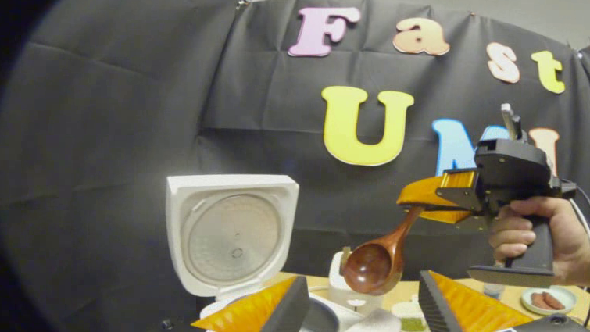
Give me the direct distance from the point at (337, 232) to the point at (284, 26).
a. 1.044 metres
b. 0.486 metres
a. 1.044 metres
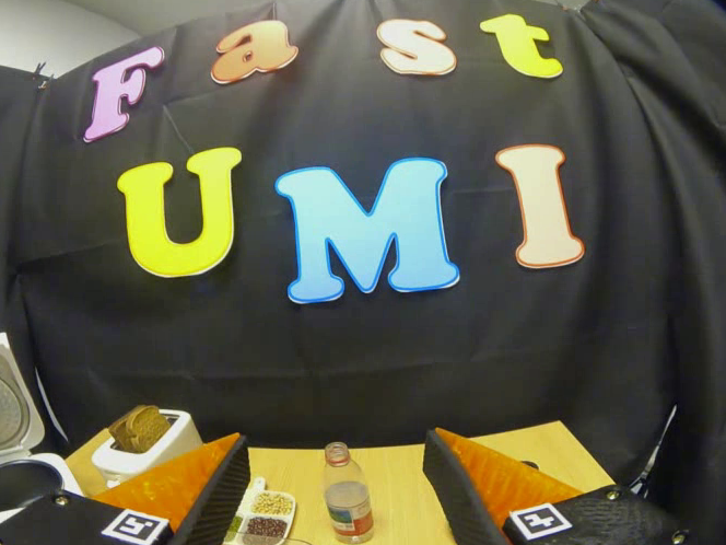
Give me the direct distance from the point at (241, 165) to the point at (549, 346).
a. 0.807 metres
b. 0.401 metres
a. 0.807 metres
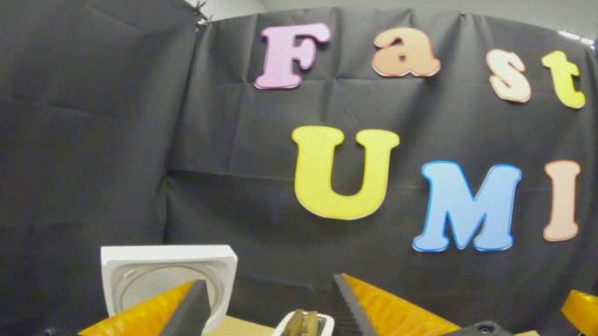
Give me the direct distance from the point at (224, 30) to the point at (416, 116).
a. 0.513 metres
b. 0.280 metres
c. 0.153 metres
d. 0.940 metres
d. 0.940 metres
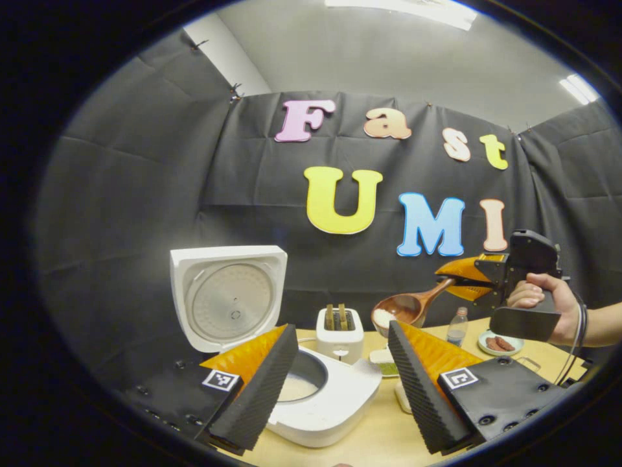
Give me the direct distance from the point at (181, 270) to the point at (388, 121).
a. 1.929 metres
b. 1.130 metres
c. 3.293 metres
b. 1.130 metres
